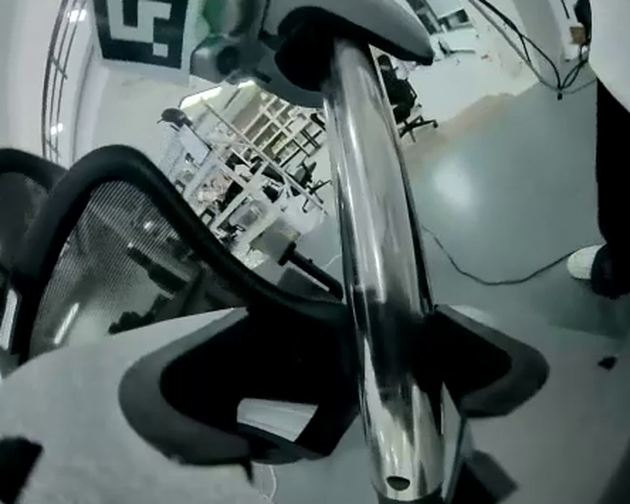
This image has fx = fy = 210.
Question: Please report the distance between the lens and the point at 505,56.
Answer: About 115.0 centimetres.

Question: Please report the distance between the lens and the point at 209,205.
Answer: About 229.8 centimetres.

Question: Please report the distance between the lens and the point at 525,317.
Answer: About 57.6 centimetres.

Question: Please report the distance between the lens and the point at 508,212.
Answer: About 77.9 centimetres.

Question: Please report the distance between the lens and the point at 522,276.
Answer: About 63.8 centimetres.

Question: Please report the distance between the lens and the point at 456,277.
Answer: About 86.9 centimetres.

